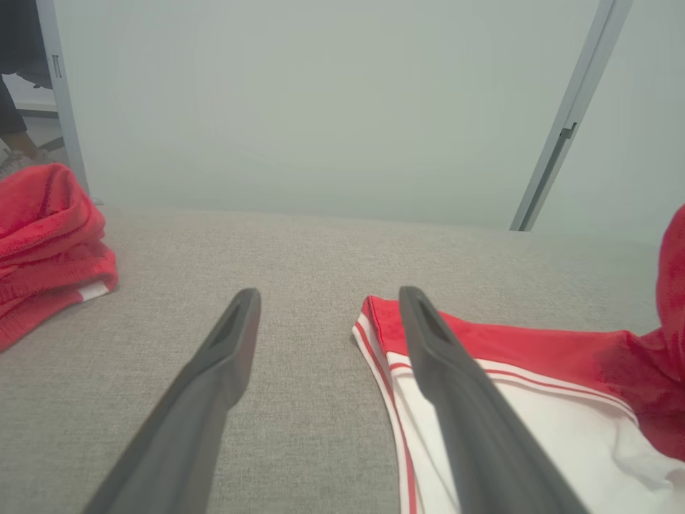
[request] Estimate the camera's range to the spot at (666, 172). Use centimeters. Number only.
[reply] 84.8
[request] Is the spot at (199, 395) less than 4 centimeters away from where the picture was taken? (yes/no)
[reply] No.
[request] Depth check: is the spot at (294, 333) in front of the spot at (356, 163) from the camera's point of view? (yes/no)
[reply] Yes.
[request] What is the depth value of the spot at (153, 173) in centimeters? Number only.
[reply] 71.1
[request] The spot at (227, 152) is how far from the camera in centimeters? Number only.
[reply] 70.7
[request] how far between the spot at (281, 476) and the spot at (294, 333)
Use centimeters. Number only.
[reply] 9.8
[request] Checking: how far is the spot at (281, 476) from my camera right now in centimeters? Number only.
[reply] 16.8
